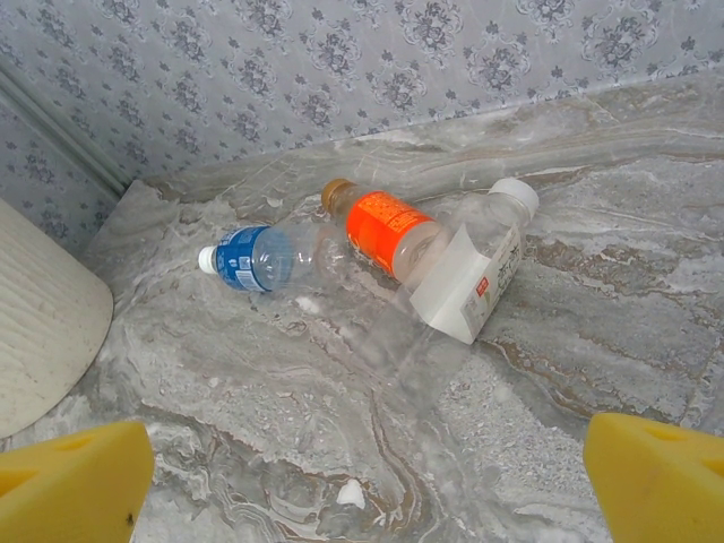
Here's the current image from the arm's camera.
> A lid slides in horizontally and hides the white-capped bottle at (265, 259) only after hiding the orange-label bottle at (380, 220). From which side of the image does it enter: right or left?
right
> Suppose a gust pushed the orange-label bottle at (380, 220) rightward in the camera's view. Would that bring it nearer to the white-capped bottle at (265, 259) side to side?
no
